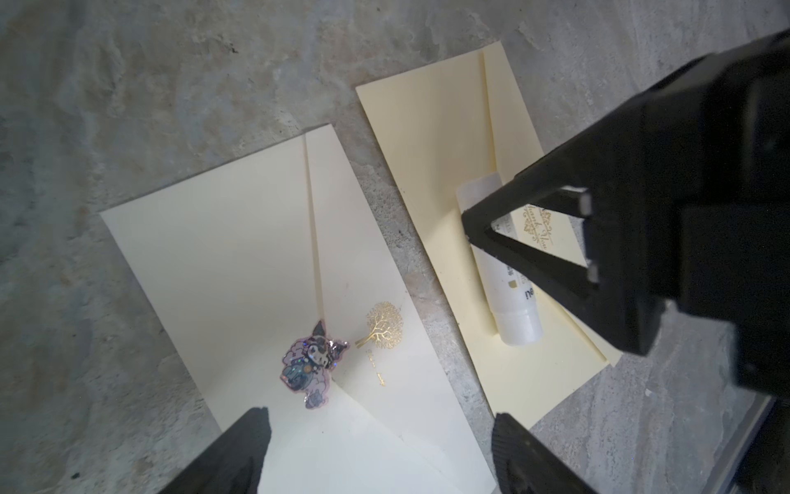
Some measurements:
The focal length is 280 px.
Query: If you had to nudge the pale envelope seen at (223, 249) out of the gripper's reach, which direction, left or right, in the camera frame would you nudge it?
Options: left | right
Result: left
Query: If the pale envelope were removed, would the number of items to the right of the gripper, from the camera's view, go down?
Options: yes | no
Result: no
